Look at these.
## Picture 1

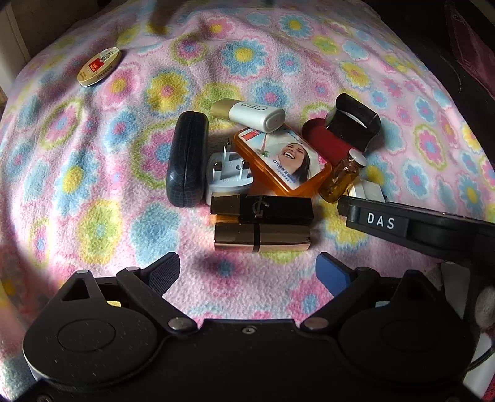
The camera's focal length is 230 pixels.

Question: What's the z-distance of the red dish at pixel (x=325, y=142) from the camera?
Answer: The depth is 23.4 cm.

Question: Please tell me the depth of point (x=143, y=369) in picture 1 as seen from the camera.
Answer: It's 4.0 cm away.

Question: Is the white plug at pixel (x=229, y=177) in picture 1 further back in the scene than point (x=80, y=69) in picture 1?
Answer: nope

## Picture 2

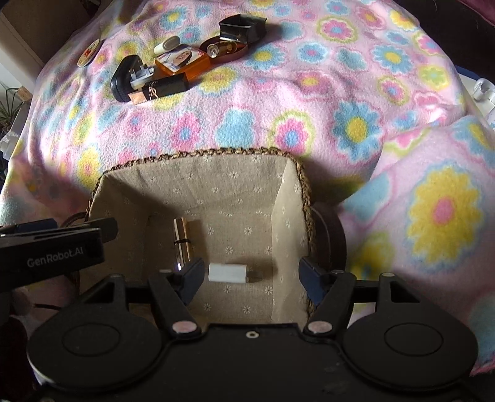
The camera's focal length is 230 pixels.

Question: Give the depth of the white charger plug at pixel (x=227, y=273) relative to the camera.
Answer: Depth: 22.7 cm.

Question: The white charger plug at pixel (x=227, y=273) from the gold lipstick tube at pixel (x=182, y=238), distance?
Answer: 7.2 cm

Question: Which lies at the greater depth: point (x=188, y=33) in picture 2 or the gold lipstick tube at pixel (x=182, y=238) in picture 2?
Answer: Farther: point (x=188, y=33) in picture 2

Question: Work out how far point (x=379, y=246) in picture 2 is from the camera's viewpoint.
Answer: The depth is 13.6 cm.

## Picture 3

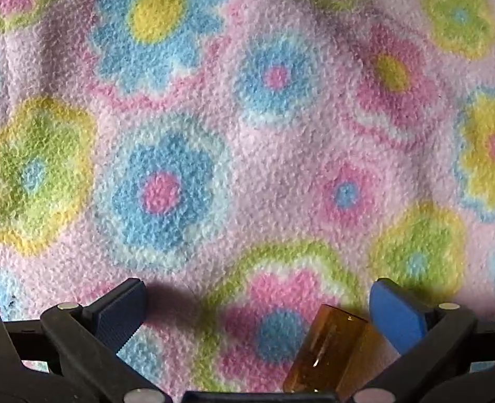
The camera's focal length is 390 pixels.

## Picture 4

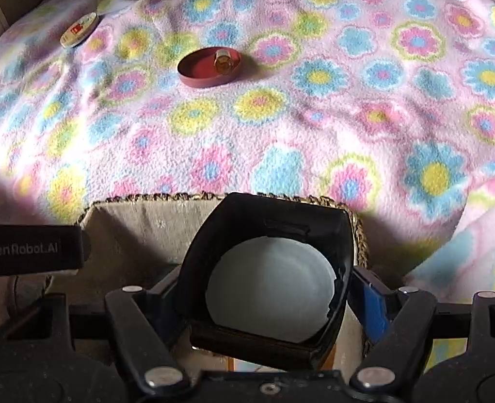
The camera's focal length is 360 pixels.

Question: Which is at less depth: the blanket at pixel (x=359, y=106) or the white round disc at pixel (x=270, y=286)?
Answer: The white round disc is nearer.

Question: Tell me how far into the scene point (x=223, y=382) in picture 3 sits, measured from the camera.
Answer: The depth is 14.5 cm.

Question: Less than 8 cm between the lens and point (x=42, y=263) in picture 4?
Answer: nope

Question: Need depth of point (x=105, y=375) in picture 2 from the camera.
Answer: The depth is 3.2 cm.

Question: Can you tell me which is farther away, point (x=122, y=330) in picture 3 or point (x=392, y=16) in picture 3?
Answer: That's point (x=392, y=16) in picture 3.

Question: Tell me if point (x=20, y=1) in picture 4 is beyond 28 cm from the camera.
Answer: yep

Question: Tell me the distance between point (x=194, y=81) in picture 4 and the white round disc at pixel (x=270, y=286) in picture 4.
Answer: Roughly 29.8 cm in a straight line.

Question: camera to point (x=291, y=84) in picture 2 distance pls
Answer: The camera is 22.9 cm from point (x=291, y=84) in picture 2.

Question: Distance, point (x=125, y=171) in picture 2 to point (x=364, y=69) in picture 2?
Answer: Best guess: 31.7 cm.

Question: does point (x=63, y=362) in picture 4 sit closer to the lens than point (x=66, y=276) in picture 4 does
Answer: yep

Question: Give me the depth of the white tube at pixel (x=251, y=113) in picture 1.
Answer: Estimated at 19.8 cm.

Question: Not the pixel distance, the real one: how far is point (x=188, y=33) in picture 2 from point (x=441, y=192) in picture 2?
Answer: Estimated: 42.1 cm.

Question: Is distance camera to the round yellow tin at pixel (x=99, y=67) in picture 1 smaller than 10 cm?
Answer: nope

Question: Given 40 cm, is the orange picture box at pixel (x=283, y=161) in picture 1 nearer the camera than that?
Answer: yep

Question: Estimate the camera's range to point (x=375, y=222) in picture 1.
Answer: 11.5 cm.

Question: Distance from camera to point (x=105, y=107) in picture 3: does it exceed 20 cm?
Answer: nope

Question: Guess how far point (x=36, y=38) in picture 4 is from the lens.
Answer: Close to 48.3 cm.

